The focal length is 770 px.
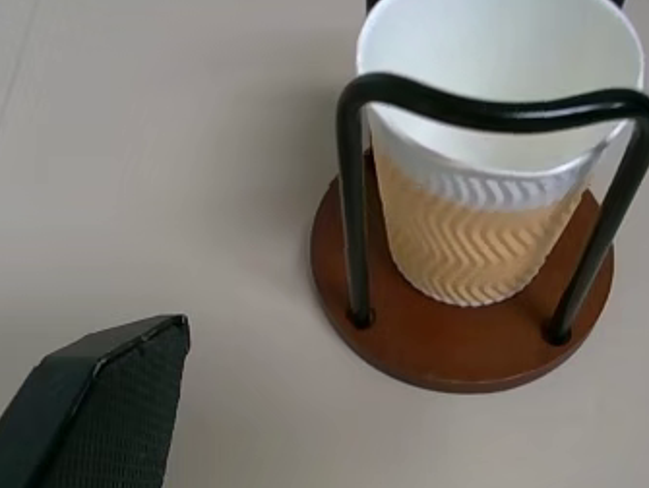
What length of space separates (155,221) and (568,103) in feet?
0.579

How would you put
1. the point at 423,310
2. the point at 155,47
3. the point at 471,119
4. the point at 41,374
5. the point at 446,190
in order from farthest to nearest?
the point at 155,47 > the point at 423,310 > the point at 446,190 > the point at 471,119 > the point at 41,374

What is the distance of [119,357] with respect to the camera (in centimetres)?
8.1

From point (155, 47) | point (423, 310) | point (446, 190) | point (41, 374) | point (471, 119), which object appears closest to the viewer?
point (41, 374)

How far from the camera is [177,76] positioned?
0.315 metres

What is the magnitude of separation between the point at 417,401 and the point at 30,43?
0.223 meters

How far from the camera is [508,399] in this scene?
0.242m

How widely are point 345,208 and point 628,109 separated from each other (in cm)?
7.4

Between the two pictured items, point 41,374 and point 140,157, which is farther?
point 140,157

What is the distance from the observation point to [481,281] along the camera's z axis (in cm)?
22.3

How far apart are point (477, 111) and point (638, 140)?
38mm

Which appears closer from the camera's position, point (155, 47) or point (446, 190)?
point (446, 190)

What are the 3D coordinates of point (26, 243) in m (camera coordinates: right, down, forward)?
(-0.108, 0.000, 0.282)

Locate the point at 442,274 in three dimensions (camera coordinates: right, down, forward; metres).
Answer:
(0.035, 0.009, 0.223)

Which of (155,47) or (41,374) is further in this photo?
(155,47)

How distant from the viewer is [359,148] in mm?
172

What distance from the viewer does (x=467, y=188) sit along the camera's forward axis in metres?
0.178

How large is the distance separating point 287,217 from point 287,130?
0.038 m

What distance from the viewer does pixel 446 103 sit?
0.143 m

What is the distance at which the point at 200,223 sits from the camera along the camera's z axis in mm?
279

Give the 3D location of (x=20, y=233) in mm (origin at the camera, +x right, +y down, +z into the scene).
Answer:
(-111, -4, 284)

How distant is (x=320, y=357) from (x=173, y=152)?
10.1cm

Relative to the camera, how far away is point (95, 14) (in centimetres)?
33.7
